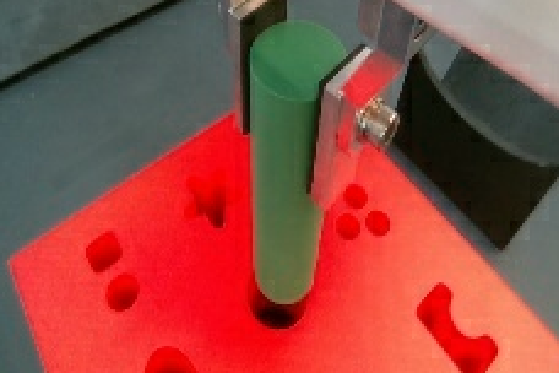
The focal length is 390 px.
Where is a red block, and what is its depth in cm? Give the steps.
Location: (231, 352)
Edges: (30, 325), (543, 325)
Apparent span = 543 - 30 = 513 px
Real span: about 28.4 cm
Distance from the camera = focal length * real span / apparent span = 390 * 28.4 / 513 = 21.6 cm
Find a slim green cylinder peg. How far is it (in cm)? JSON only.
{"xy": [288, 165], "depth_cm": 13.4}
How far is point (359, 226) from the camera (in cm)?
24.3
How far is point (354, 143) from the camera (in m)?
0.116
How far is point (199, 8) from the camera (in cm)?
42.3
